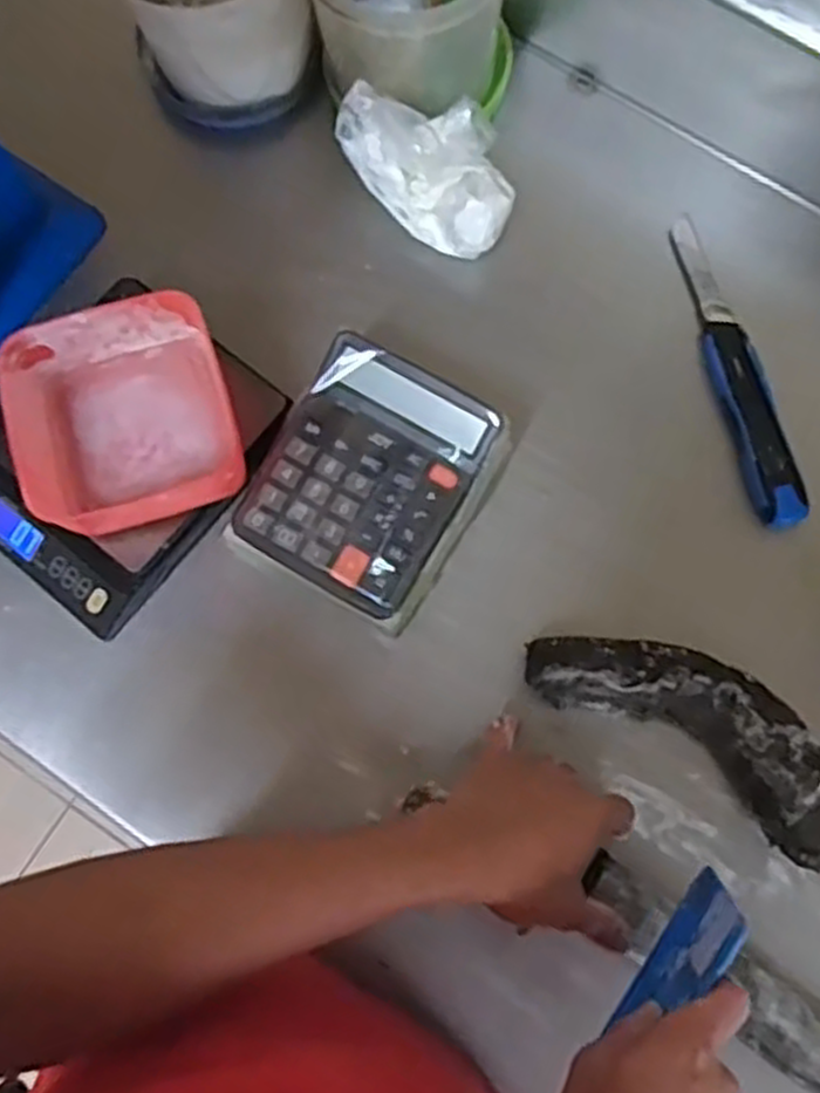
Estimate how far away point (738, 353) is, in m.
0.649
